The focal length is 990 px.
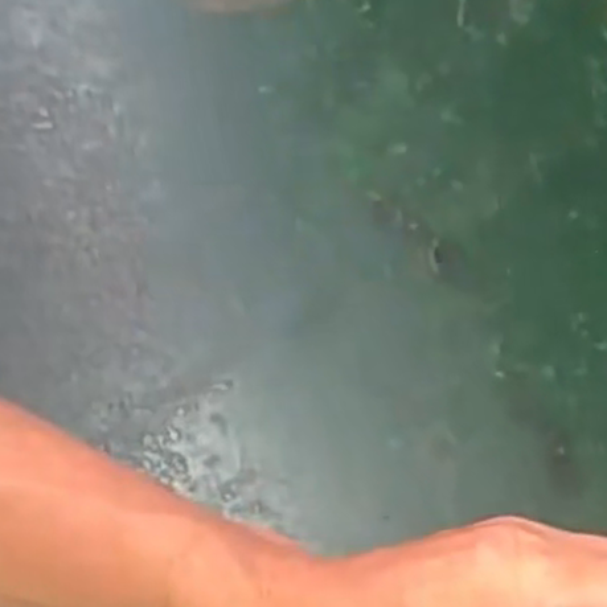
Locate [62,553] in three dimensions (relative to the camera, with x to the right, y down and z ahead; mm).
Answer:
(-77, 80, 313)

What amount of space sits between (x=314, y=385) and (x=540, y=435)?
94 mm

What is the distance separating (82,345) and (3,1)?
0.18 meters

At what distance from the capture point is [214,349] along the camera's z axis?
1.353 feet

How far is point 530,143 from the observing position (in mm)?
448

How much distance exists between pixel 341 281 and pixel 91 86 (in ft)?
0.48

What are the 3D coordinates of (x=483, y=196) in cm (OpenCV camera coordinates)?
(8.0, -4.7, 44.0)

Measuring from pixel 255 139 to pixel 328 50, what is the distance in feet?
0.19

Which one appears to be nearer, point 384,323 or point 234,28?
point 384,323

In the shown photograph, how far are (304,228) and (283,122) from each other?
0.175 feet

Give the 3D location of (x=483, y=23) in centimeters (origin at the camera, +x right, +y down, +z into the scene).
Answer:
(8.5, -13.0, 47.5)

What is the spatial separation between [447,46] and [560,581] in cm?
27.5

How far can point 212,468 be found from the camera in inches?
15.22

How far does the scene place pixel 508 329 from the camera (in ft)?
1.34

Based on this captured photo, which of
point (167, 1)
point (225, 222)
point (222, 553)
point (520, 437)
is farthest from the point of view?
point (167, 1)

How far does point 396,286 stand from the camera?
0.42 m

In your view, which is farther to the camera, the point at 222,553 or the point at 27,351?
the point at 27,351

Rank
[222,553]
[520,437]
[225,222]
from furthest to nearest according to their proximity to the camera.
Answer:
1. [225,222]
2. [520,437]
3. [222,553]

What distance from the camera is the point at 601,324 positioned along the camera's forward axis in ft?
1.34

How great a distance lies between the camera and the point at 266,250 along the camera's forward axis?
0.43 metres

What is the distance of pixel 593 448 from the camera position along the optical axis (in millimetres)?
383

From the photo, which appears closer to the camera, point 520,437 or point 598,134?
point 520,437

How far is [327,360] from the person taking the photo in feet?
1.34
